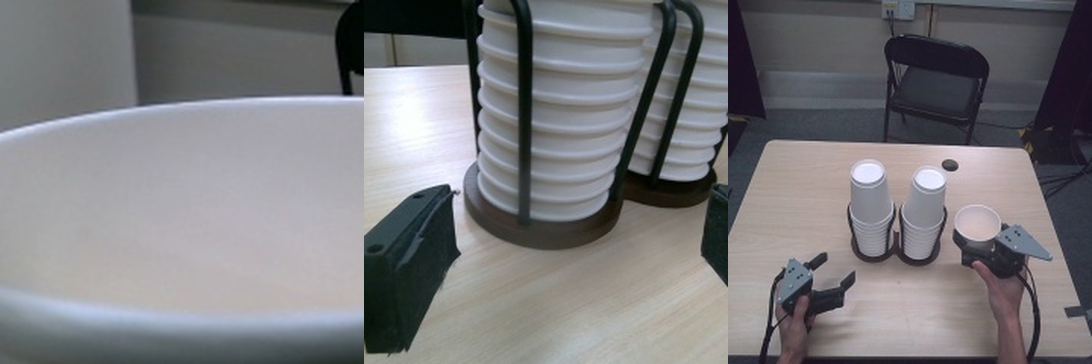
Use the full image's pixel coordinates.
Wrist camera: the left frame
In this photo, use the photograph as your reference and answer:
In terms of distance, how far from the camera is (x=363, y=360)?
0.039 metres

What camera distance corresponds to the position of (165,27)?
5.774 feet

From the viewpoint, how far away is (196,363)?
3.9 centimetres

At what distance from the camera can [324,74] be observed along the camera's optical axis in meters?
1.536

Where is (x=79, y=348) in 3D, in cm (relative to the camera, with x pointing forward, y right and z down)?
(4.1, -0.8, 1.3)

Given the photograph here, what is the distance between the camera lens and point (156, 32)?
178.6cm

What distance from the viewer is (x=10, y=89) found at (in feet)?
0.401

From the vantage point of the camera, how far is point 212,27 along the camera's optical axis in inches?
65.53

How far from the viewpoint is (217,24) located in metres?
1.656

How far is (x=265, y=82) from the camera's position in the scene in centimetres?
164.0
